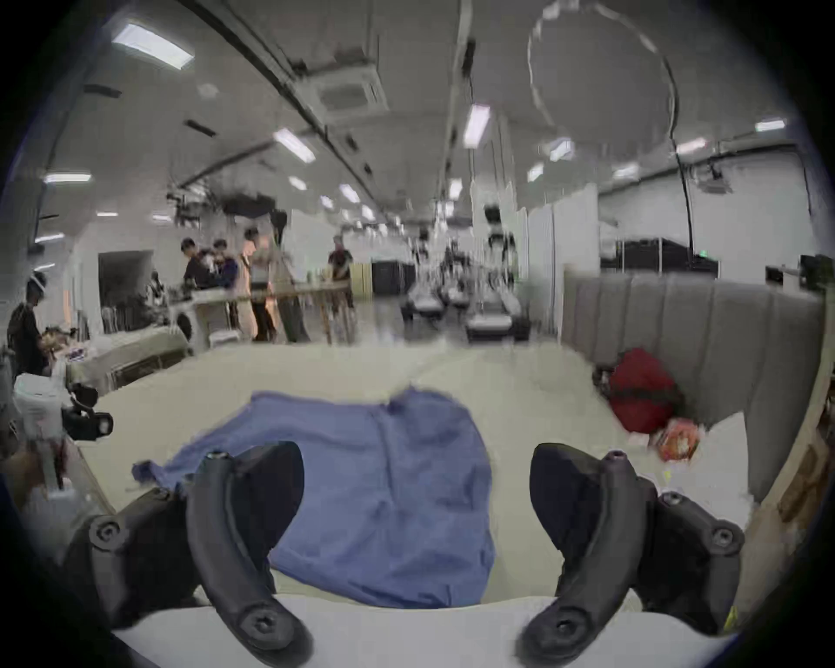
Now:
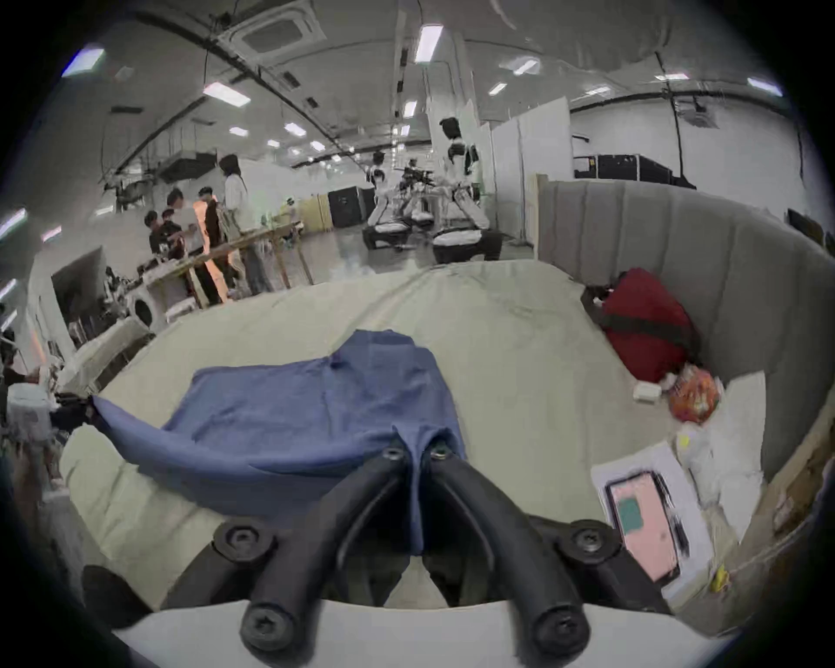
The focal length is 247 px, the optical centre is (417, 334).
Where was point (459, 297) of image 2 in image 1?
[490, 371]
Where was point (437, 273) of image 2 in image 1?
[471, 349]
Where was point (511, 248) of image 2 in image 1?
[538, 334]
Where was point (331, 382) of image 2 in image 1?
[386, 421]
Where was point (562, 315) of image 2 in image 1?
[575, 389]
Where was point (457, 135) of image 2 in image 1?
[497, 219]
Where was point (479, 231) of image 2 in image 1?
[510, 316]
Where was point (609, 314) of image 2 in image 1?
[613, 386]
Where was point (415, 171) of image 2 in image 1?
[456, 251]
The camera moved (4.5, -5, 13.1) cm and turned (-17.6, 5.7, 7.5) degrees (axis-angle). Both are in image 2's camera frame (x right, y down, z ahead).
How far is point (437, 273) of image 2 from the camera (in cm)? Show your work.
Match in image 1: (471, 349)
Lens distortion: small
Without the rotation = (471, 349) rotated by (17.6, -5.7, -7.5) degrees = (443, 267)
Parallax in x = 443 - 437 = 6 px, too small to triangulate
Depth ≈ 92.2 cm
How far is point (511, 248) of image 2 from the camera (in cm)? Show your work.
Match in image 1: (538, 334)
Lens distortion: too large to triangulate
Depth ≈ 291.2 cm
